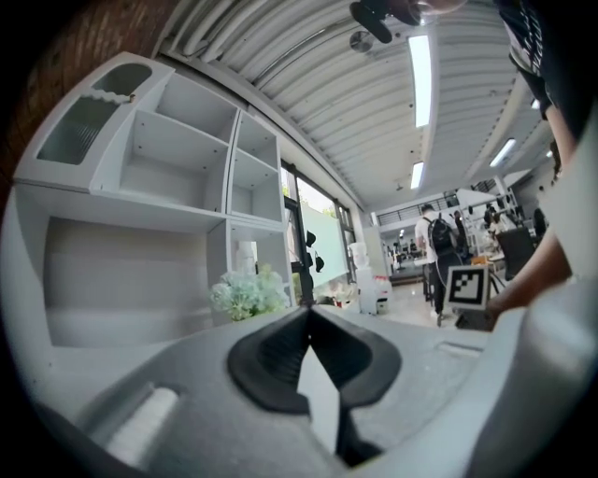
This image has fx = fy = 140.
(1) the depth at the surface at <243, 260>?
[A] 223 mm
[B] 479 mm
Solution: B
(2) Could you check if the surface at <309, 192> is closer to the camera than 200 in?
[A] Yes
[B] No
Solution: A
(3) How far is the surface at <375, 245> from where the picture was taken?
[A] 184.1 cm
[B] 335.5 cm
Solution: B
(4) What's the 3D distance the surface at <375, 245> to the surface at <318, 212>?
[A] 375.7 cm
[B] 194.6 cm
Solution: B
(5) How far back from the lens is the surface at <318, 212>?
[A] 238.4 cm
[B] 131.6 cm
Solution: A
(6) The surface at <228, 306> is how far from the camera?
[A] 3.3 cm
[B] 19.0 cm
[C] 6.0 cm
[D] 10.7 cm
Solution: B
